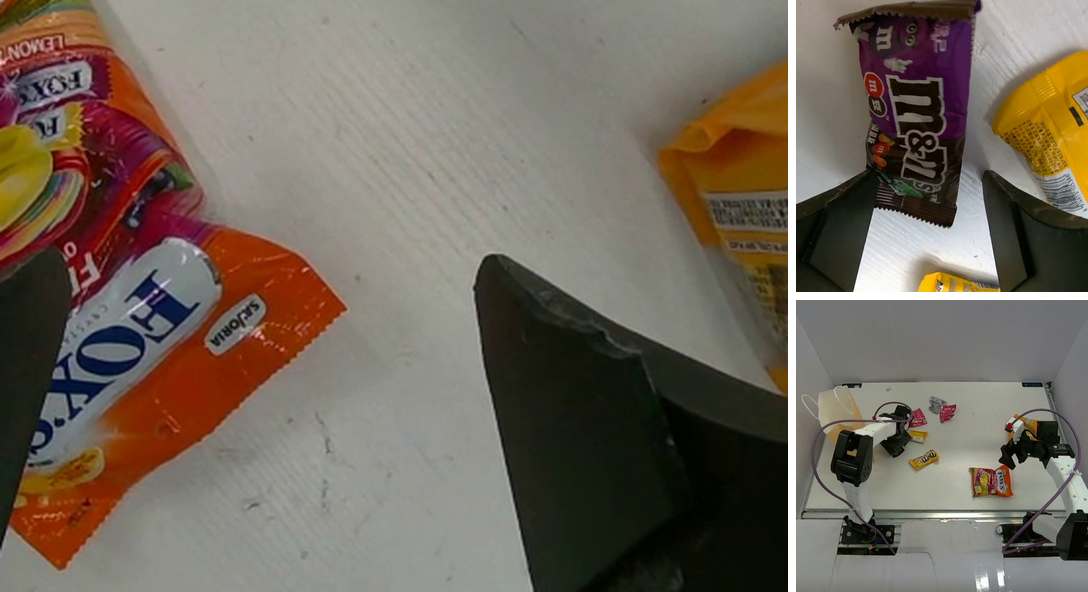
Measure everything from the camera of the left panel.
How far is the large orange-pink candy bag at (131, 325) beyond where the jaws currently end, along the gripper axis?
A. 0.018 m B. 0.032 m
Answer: B. 0.032 m
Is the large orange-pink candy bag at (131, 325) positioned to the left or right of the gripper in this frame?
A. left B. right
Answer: A. left
